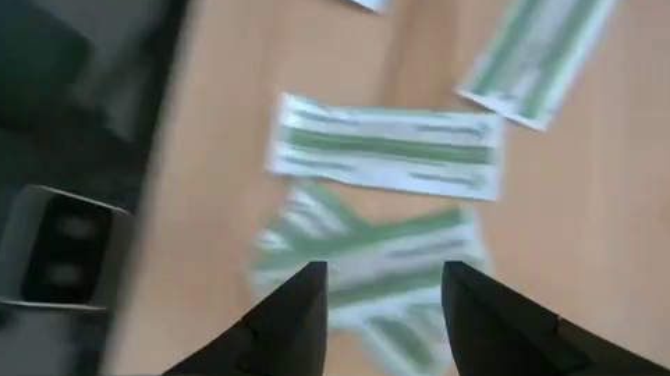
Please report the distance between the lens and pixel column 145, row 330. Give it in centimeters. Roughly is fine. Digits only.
19
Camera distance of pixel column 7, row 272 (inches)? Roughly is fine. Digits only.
6
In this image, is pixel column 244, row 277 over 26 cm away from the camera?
No.
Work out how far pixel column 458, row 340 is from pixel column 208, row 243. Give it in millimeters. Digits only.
130
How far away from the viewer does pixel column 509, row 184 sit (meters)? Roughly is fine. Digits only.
0.16
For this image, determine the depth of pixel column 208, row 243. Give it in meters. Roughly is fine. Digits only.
0.19
